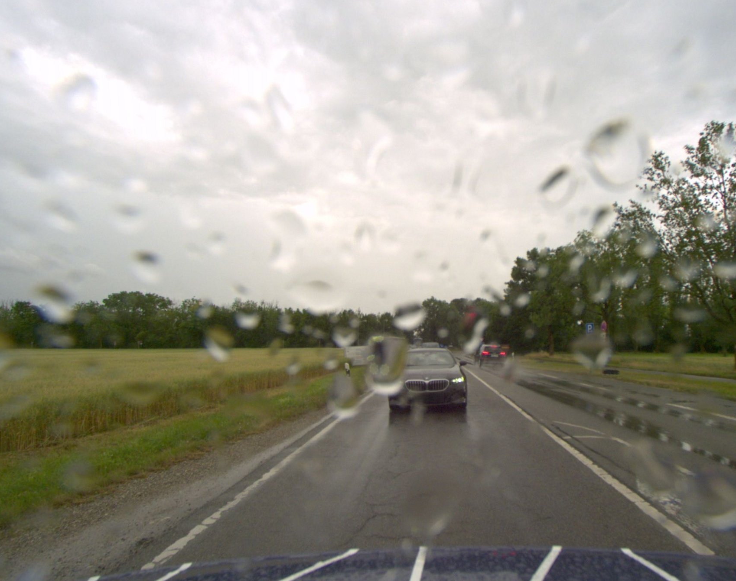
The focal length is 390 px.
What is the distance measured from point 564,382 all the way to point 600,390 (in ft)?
9.79

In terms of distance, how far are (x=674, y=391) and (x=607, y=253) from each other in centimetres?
2232

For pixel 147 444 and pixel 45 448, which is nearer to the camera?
pixel 147 444

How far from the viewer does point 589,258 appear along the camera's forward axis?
32.9 meters

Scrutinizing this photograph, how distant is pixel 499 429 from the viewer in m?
7.04

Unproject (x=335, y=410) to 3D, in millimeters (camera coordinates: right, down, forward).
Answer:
(-807, 3198, 10362)

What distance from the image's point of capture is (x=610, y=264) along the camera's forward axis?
32545mm

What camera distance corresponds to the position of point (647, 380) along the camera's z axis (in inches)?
673

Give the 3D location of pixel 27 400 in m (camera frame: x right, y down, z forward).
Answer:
(-6.93, 2.36, 9.04)

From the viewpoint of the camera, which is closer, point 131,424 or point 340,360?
point 131,424

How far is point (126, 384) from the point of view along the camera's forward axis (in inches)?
486

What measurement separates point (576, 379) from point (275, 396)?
1373 centimetres

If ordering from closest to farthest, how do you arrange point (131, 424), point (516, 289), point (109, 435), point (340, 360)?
1. point (109, 435)
2. point (131, 424)
3. point (340, 360)
4. point (516, 289)

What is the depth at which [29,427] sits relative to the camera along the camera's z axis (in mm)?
7791

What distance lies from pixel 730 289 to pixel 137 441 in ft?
80.1

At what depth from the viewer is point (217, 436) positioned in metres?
7.16

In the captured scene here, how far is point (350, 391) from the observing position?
43.8ft

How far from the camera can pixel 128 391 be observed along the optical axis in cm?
1057

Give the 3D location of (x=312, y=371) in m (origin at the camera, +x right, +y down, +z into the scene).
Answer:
(-3.10, 4.90, 23.68)

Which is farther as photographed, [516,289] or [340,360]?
[516,289]

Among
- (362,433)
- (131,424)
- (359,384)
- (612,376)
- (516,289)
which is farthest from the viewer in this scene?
(516,289)

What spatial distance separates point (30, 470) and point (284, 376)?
44.7 feet

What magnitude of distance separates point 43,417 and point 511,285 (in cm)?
4778
